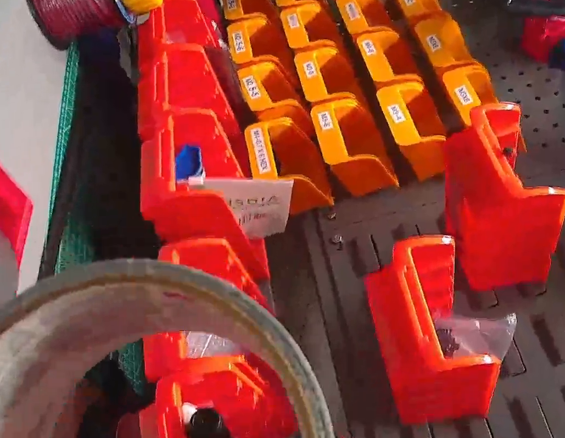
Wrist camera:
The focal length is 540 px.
1. How far is the surface at (394, 50) from me, looking through this camera?
Options: 682 millimeters | 1466 millimeters
682 millimeters
2. distance from camera to the surface at (206, 154)?
Options: 523 millimeters | 948 millimeters
523 millimeters
3. From the surface at (168, 284), how far is the surface at (159, 126)?
Options: 810 millimeters | 384 millimeters
384 millimeters
4. i need the depth for the surface at (19, 8)
Options: 250 millimeters | 173 millimeters | 526 millimeters | 363 millimeters
526 millimeters
5. How far is it from the surface at (19, 8) over to the surface at (394, 50)?
Options: 763 millimeters | 235 millimeters | 423 millimeters | 1373 millimeters
423 millimeters
6. I wonder if the surface at (285, 89) is further away from the camera than the surface at (543, 322).
Options: Yes | No
Yes
7. the depth at the surface at (159, 126)?
Options: 983 millimeters | 1981 millimeters | 487 millimeters | 242 millimeters
487 millimeters
8. How far is the surface at (168, 284) from where the picture was taken?
Options: 600 millimeters | 1314 millimeters | 125 millimeters | 274 millimeters
125 millimeters
